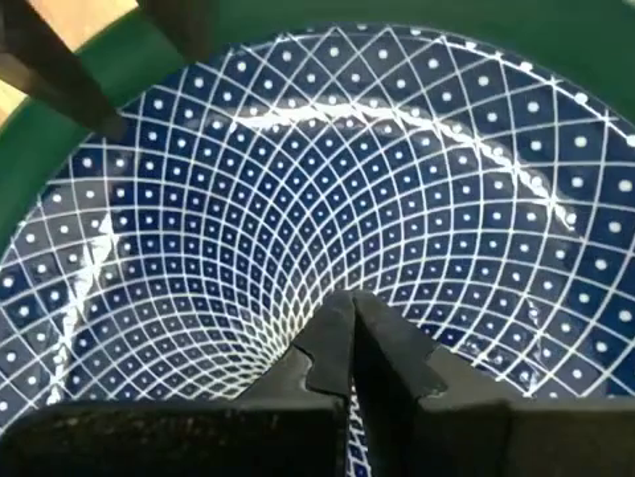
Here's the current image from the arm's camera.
Q1. What depth would a depth sensor at the camera report for the point at (218,178)? I need it in meters. Answer in JSON.
A1. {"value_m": 0.158}

Q2. Farther one, the point at (630,56) or the point at (434,379)? Answer in JSON.
A2. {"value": "point at (630,56)"}

Q3. Is the point at (176,211) at less than 0.26 metres from the camera? Answer in JSON.
A3. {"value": true}

Q4. How far does the point at (258,312) lie from the point of view of this shot? I need it in meters. Answer in JSON.
A4. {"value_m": 0.150}

Q5. Please tell me the depth of the point at (504,58) as seen from the camera. I need it in meters. Answer in JSON.
A5. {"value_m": 0.134}

Q6. What's the depth to the point at (232,217)? I need it in meters. Answer in JSON.
A6. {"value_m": 0.156}

